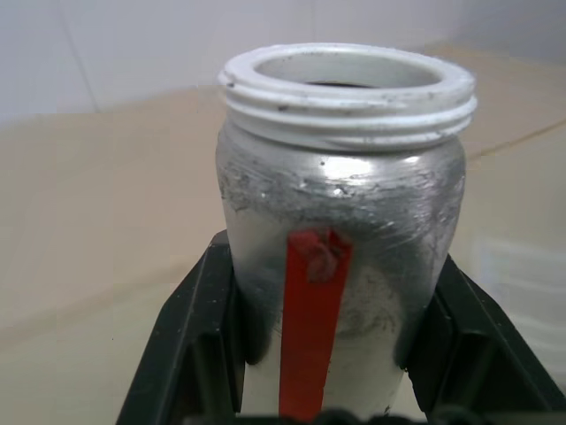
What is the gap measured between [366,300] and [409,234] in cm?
1.3

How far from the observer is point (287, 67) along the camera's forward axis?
0.07 metres

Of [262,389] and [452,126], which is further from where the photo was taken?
[262,389]

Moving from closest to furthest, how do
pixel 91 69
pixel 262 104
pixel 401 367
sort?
pixel 262 104 → pixel 401 367 → pixel 91 69

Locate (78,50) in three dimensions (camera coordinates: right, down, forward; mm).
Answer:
(-281, -225, 468)

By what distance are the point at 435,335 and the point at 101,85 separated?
1.865ft

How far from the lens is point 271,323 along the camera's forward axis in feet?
0.21

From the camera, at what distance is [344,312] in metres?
0.06

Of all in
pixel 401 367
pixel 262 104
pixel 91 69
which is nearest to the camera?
pixel 262 104

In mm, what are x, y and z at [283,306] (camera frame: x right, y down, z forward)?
(0, 16, 61)

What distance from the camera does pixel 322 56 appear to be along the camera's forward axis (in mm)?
69

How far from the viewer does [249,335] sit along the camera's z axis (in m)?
0.07

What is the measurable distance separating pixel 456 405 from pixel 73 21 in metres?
0.57

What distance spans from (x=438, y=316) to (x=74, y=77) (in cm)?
56.7

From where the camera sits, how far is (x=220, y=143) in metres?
0.06

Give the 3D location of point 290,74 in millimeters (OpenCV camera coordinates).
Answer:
(1, -28, 69)

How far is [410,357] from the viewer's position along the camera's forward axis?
73 millimetres

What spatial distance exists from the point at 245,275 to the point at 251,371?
0.03 metres

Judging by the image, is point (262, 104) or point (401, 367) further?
point (401, 367)

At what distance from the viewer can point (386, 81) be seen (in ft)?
0.23

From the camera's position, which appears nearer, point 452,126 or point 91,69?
point 452,126

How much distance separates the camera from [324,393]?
0.07 meters

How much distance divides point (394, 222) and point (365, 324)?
0.02 metres
